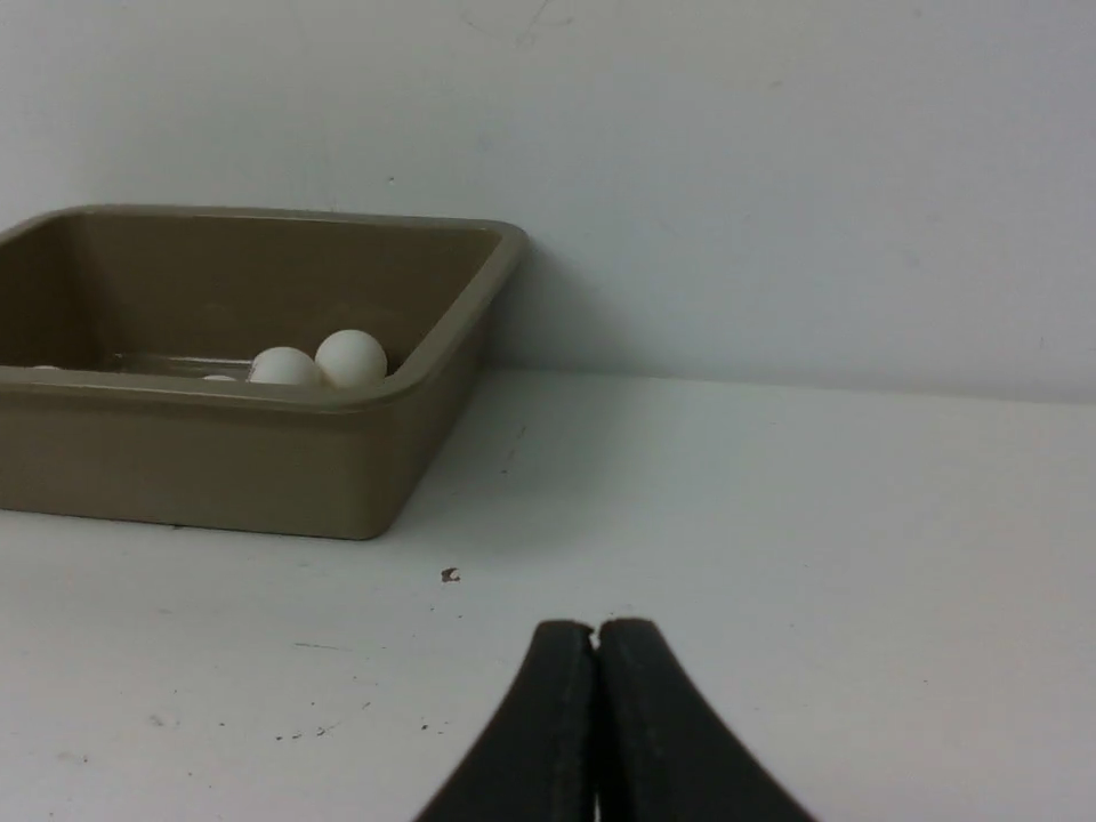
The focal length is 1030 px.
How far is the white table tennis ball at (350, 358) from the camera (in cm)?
56.6
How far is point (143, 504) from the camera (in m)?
0.49
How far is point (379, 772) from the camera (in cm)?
36.2
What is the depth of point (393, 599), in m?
0.45
